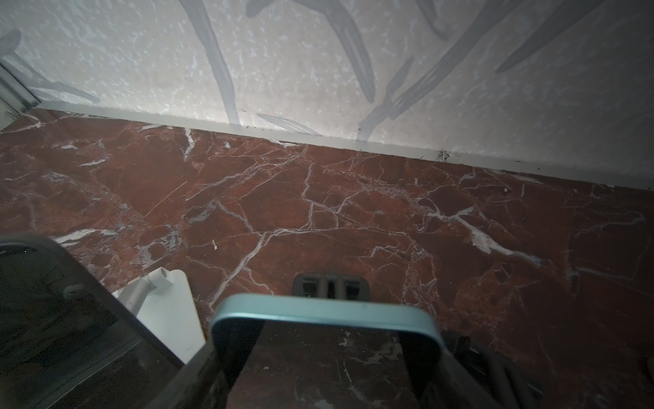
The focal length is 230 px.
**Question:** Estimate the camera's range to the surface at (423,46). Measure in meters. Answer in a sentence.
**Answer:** The photo places the surface at (423,46) at a depth of 0.245 meters.

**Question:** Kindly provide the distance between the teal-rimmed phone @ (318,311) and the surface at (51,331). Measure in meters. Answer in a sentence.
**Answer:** The distance of the teal-rimmed phone @ (318,311) from the surface at (51,331) is about 0.120 meters.

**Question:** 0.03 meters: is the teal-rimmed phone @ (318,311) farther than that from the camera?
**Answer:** Yep.

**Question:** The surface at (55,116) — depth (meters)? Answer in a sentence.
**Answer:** The distance between the lens and the surface at (55,116) is 0.364 meters.

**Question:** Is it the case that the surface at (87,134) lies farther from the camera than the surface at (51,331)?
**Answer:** Yep.

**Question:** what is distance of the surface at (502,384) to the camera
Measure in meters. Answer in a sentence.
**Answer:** The surface at (502,384) lies at roughly 0.144 meters from the camera.

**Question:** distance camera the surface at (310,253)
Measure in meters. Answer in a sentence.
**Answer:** Seen from the camera, the surface at (310,253) lies at a depth of 0.235 meters.

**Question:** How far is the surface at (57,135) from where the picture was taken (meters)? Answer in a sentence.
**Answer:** From the lens, the surface at (57,135) is about 0.338 meters away.

